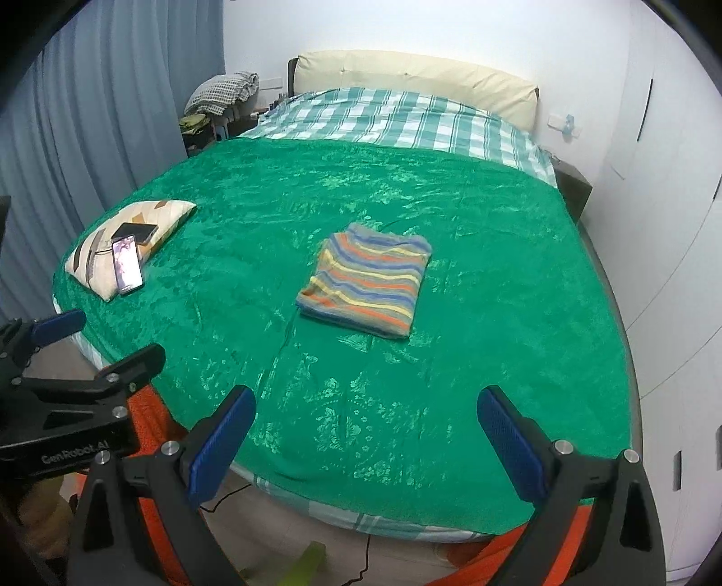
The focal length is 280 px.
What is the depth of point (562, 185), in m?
1.272
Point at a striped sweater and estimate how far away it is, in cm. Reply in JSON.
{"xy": [364, 283], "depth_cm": 53.6}
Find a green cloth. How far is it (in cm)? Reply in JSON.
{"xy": [367, 424], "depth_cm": 37.3}
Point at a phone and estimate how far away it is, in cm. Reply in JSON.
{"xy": [126, 263], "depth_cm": 52.3}
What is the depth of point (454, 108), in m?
1.268
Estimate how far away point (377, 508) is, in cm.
30.4
